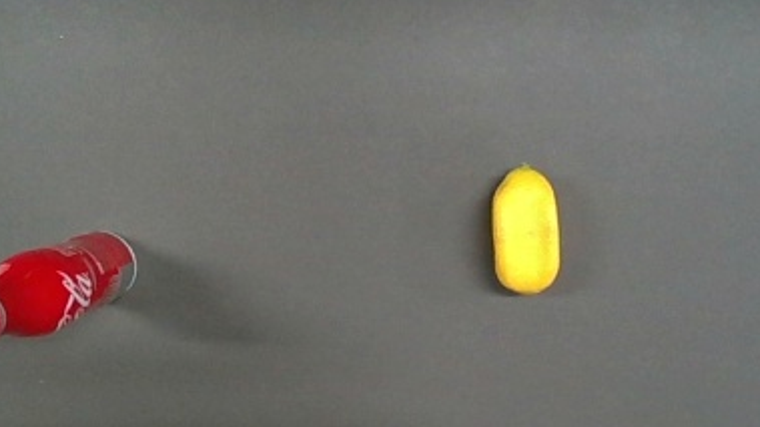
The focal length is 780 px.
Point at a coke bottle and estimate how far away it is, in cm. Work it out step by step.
Location: (45, 289)
Endpoints: (22, 252), (46, 333)
Apparent size = √((46 - 22)² + (333 - 252)²) = 84 px
Actual size ≈ 5.2 cm
Depth = focal length × actual size / apparent size = 780 × 5.2 / 84 = 48.3 cm
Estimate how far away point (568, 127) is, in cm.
55.4
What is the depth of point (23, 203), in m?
0.566
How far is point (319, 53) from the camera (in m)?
0.547
